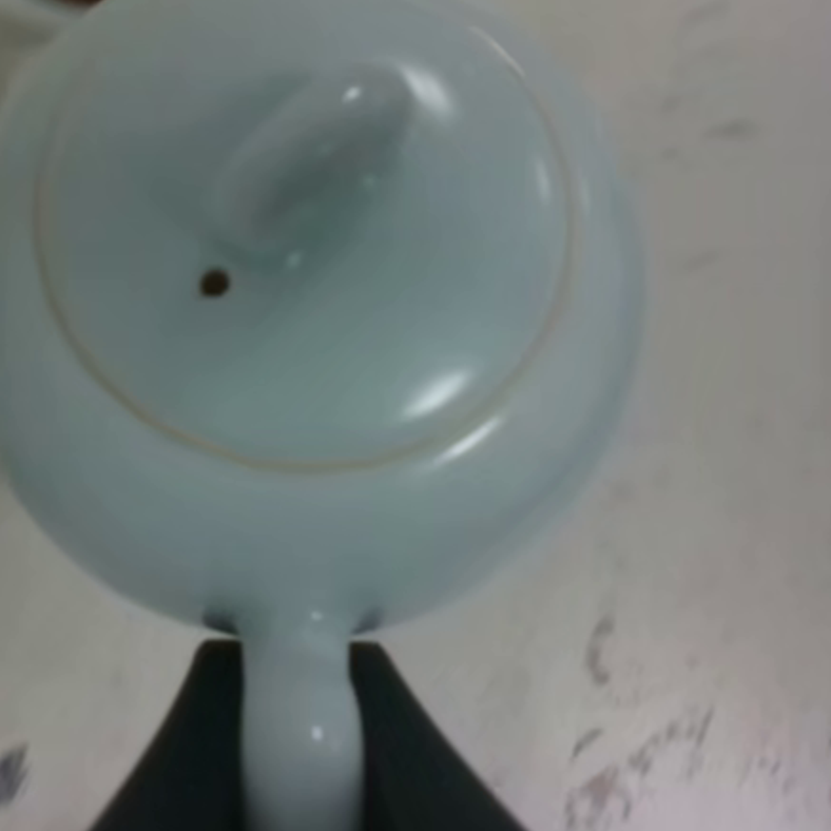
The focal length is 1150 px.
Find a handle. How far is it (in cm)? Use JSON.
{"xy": [291, 799], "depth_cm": 9.2}
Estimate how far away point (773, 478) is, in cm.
25.2
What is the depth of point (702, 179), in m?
0.258
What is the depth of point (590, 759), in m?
0.242
